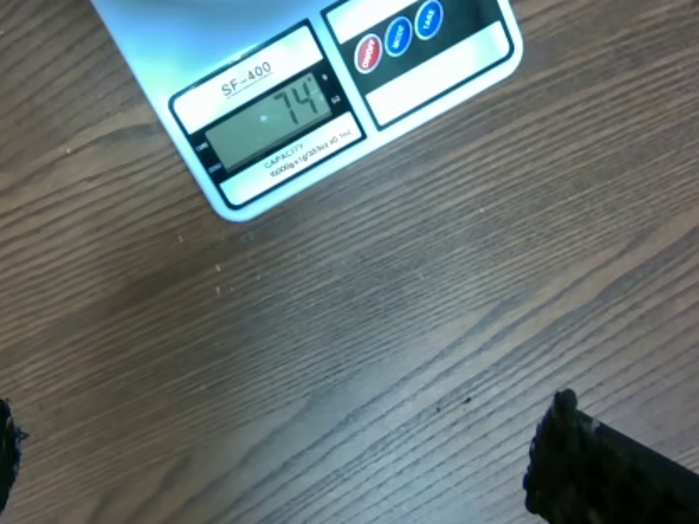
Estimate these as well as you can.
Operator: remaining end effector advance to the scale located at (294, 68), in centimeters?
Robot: That'd be 16.7 centimeters.
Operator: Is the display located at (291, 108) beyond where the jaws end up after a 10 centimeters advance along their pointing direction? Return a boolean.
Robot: True
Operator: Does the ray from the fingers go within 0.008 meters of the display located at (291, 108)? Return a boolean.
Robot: False
